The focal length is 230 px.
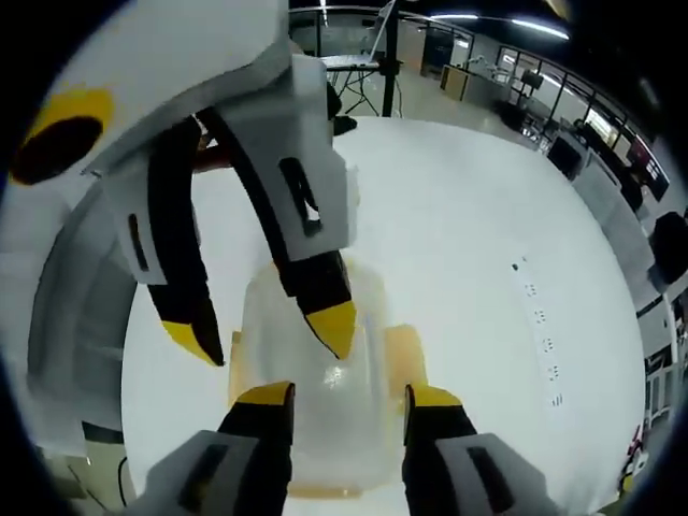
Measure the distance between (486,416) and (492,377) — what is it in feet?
0.150

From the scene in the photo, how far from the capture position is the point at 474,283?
257 millimetres

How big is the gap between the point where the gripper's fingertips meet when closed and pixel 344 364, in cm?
9.2

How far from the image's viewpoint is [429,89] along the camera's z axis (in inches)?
116.38

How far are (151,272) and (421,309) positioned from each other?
243 millimetres

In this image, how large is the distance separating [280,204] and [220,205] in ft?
1.105

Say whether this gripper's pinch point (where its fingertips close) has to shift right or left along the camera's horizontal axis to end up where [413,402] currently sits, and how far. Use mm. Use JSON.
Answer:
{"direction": "right", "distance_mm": 18}

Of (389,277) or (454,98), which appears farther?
(454,98)

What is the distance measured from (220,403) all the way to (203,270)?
0.174m

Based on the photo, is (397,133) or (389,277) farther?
(397,133)

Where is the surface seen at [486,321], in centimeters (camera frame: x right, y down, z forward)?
(16.9, 5.7, 23.1)

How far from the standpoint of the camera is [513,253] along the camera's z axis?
283 mm

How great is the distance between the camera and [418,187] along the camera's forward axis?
34.7cm

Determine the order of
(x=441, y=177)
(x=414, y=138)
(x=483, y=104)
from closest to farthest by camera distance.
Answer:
(x=441, y=177)
(x=414, y=138)
(x=483, y=104)

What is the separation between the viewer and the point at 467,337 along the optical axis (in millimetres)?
223

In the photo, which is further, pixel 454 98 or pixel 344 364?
pixel 454 98

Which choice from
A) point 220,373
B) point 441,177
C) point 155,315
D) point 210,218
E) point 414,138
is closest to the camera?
point 220,373

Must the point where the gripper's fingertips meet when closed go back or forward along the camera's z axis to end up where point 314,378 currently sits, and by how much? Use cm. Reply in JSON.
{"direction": "forward", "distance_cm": 7.7}

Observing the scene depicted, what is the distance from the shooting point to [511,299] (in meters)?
0.245

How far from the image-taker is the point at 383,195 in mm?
333

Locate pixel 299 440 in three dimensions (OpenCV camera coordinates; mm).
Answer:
(-45, 159, 172)

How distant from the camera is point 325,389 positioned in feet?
0.653

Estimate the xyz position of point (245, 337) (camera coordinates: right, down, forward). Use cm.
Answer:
(-10.9, 6.8, 22.3)

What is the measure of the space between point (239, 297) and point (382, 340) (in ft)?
0.559

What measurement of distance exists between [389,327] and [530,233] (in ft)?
1.073

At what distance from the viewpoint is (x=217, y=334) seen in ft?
0.370

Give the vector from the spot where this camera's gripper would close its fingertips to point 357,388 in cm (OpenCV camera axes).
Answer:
(0.0, 5.5, 7.2)
